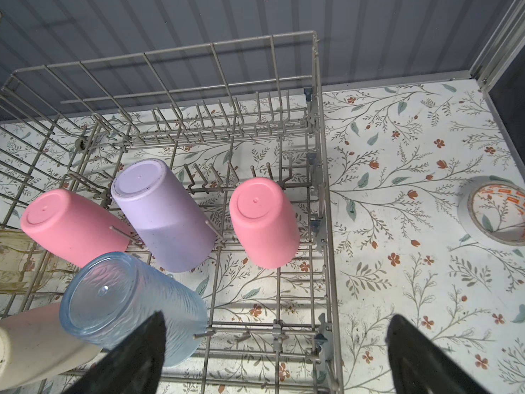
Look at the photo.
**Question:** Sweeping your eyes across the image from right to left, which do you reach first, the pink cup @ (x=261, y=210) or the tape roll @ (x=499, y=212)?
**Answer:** The tape roll

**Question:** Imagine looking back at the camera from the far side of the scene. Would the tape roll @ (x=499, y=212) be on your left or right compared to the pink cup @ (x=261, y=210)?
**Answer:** Left

